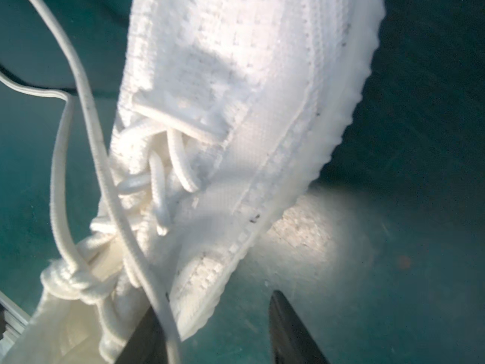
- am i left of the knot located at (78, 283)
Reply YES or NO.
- NO
